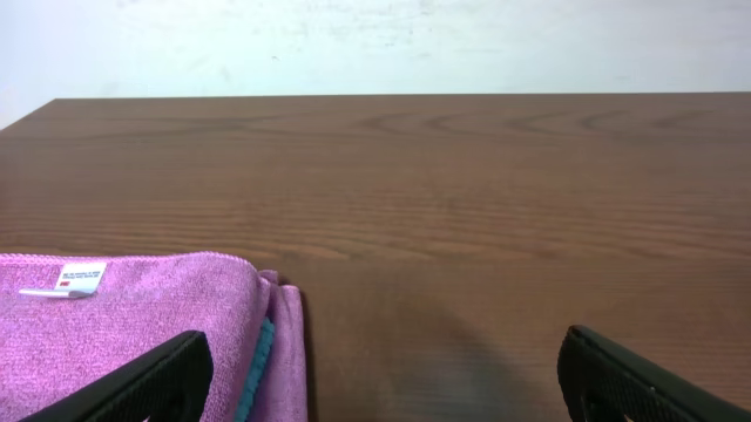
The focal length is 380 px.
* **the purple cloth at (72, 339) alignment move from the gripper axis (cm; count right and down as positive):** -14.2, 5.8
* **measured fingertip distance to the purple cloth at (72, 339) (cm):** 16.5
